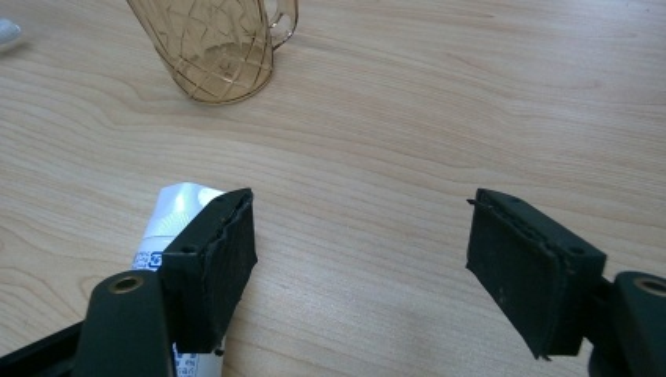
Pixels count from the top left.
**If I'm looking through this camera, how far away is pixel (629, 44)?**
23.8 cm

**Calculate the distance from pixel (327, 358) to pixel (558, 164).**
15.9 cm

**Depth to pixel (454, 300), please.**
15.1 cm

